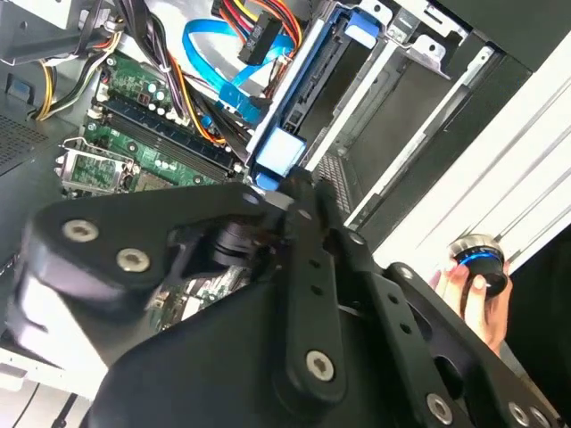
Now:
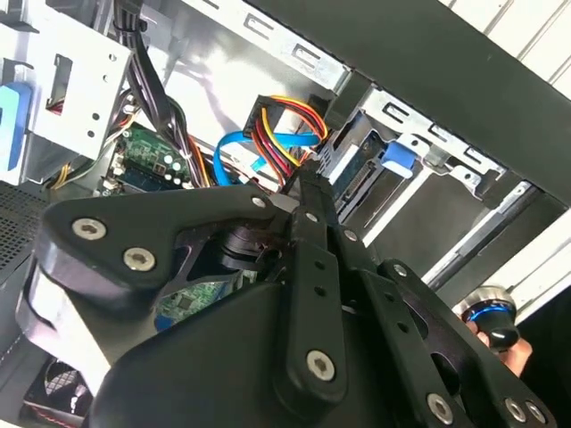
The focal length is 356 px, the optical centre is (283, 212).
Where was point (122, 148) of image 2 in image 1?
[107, 76]
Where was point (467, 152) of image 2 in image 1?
[427, 10]
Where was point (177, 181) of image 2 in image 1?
[161, 111]
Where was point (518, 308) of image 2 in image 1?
[507, 259]
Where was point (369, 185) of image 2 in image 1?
[336, 62]
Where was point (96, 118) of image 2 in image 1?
out of view
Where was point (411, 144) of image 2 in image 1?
[374, 9]
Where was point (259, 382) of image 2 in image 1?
on the gripper
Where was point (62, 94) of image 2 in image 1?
out of view
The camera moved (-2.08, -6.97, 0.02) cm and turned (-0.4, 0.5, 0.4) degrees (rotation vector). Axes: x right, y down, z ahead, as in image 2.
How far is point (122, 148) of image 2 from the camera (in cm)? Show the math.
In image 1: (107, 76)
Lens distortion: small
Without the rotation = (107, 76) rotated by (0.4, -0.5, -0.4) degrees = (102, 74)
Disparity in y = 74 - 148 = -74 px
Pixels from centre = 74 - 212 = -138 px
Depth = (focal length * move down - pixels from centre * move ahead) / disparity = (356 * (-6.97) - (-138) * 0.02) / (-74) = (-2481.32 - (-2.76)) / (-74) = -2478.56 / (-74) = 33.5 cm
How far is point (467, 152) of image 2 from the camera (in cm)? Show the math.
In image 1: (427, 10)
Lens distortion: small
Without the rotation = (427, 10) rotated by (0.4, -0.5, -0.4) degrees = (423, 6)
Disparity in y = 6 - 152 = -146 px
Pixels from centre = 6 - 212 = -206 px
Depth = (focal length * move down - pixels from centre * move ahead) / disparity = (356 * (-6.97) - (-206) * 0.02) / (-146) = (-2481.32 - (-4.12)) / (-146) = -2477.2 / (-146) = 17.0 cm
